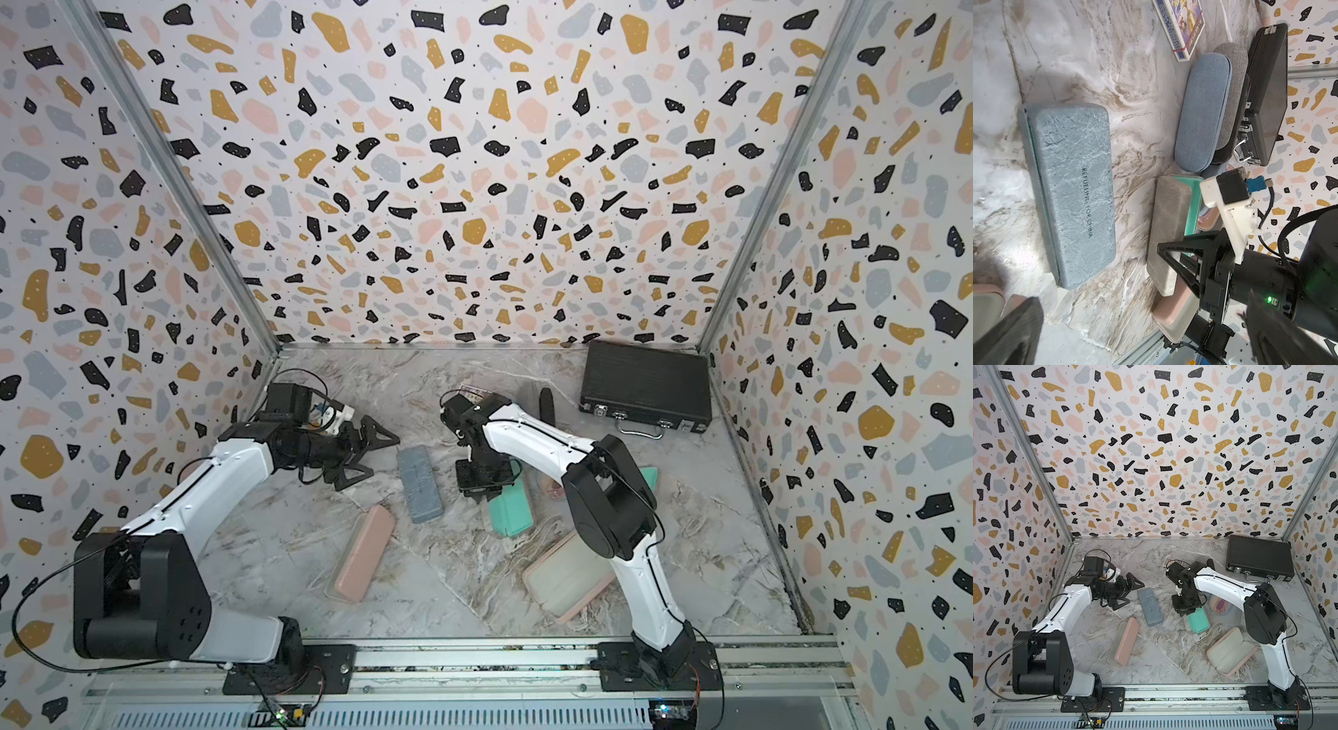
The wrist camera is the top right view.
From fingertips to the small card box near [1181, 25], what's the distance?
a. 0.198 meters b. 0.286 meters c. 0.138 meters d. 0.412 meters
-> b.
